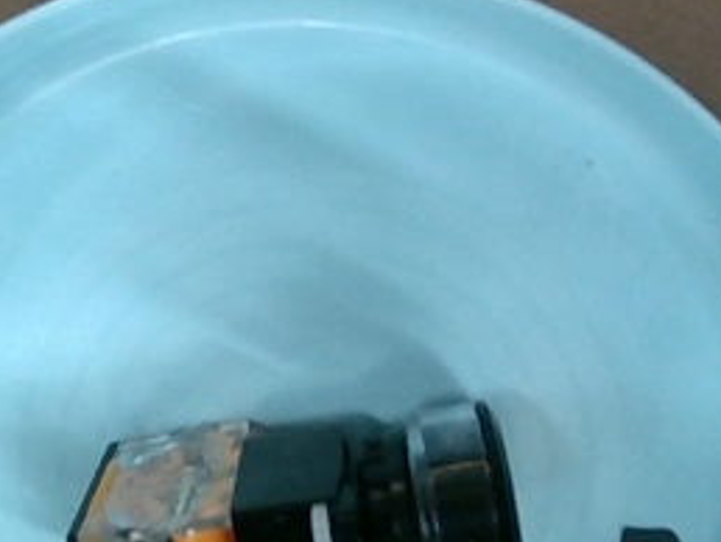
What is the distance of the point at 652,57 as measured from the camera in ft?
0.577

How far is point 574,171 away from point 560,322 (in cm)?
2.7

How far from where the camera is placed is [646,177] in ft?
0.568

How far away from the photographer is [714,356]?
0.183 meters

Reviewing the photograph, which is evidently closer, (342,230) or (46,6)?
(46,6)

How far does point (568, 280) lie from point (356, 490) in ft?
0.162

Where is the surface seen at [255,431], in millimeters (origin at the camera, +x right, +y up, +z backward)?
(-18, -27, -189)

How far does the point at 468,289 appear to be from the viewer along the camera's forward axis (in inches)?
7.25

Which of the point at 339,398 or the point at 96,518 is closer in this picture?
the point at 96,518

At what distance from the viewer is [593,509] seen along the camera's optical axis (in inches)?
7.72

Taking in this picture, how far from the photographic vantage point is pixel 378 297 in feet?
0.609

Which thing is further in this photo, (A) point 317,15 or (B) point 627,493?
(B) point 627,493

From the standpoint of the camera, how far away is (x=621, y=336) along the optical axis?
185 millimetres

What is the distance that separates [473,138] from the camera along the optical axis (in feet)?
0.571

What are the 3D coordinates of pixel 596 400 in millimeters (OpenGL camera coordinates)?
(41, -22, -189)

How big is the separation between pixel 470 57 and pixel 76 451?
9.8 cm

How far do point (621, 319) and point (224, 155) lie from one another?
7.2 cm

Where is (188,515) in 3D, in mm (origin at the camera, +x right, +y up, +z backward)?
(-26, -36, -165)

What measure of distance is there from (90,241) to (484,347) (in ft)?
0.227

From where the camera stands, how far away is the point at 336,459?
0.567 feet
